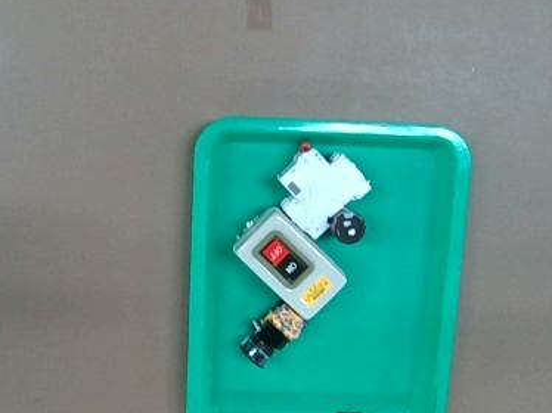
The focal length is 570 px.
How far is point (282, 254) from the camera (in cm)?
52.6
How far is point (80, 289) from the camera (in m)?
0.585
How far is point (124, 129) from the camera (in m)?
0.561
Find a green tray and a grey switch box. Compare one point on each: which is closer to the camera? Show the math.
Green tray: at (422, 292), depth ≈ 58.3 cm
Grey switch box: at (290, 264), depth ≈ 52.7 cm
Comparison: 52.7 < 58.3
Closer: grey switch box
